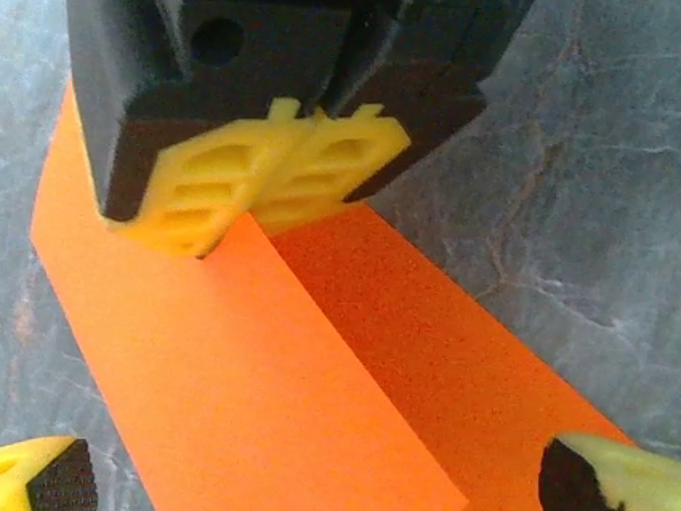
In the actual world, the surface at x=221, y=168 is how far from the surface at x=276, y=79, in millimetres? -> 19 millimetres
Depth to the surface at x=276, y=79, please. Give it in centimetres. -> 7.1 centimetres
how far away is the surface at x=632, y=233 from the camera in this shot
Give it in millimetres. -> 122 millimetres
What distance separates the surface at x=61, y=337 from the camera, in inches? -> 8.3 inches
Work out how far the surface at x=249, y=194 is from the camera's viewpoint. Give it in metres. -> 0.098 metres
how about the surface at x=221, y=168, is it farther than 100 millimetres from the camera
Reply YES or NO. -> NO
